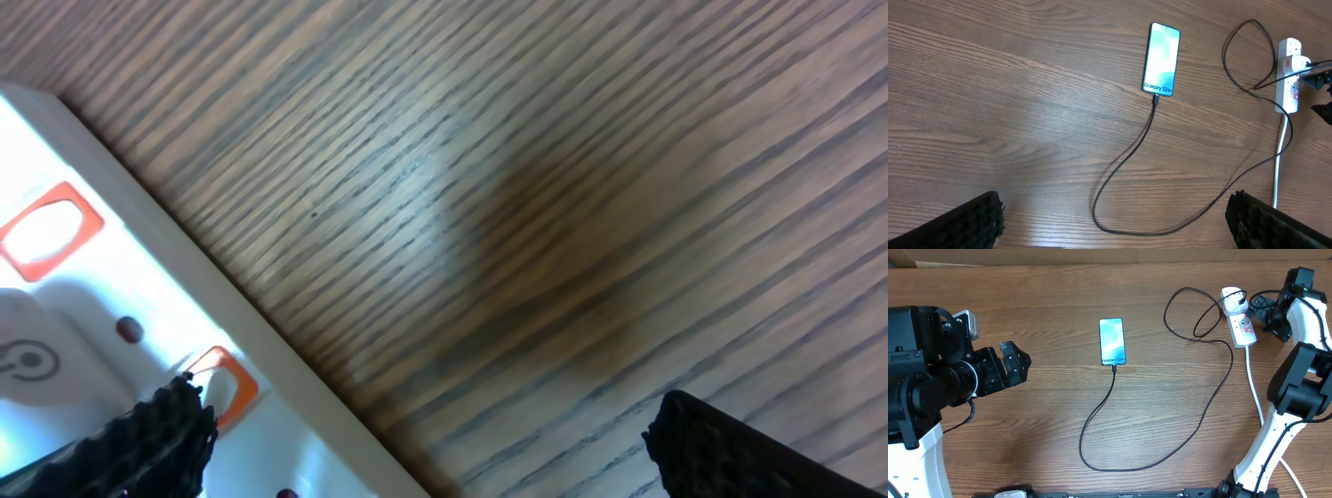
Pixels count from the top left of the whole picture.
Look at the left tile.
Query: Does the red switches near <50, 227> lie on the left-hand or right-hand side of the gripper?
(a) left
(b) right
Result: a
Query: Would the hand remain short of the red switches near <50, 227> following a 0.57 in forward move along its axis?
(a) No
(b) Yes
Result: b
